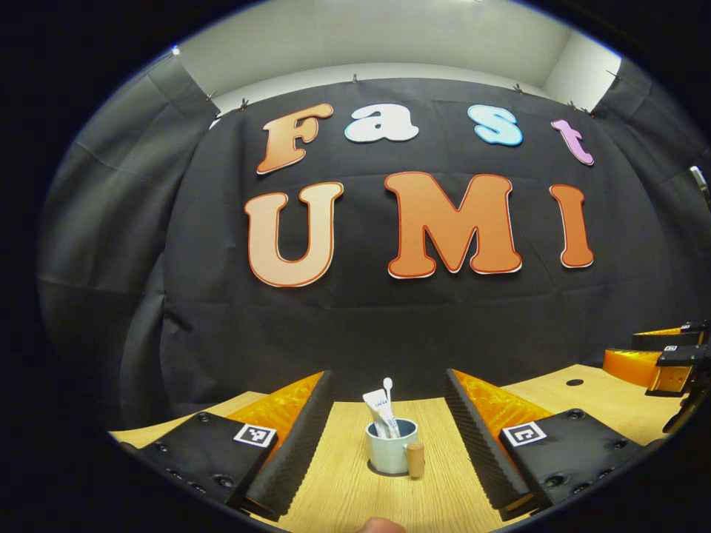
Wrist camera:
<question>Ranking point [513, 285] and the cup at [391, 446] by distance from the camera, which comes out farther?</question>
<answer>Point [513, 285].</answer>
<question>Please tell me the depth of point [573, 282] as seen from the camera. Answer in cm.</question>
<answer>53.0 cm.</answer>
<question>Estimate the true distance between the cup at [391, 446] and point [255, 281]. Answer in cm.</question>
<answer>60.2 cm.</answer>
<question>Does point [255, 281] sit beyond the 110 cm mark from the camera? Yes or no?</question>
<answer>No.</answer>
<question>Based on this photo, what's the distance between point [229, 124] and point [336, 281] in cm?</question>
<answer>109.0 cm.</answer>
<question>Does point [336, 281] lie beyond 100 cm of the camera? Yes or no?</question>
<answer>No.</answer>
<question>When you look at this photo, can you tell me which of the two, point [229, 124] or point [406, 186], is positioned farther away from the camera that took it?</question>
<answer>Point [229, 124].</answer>
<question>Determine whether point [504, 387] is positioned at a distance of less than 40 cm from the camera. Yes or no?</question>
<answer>No.</answer>
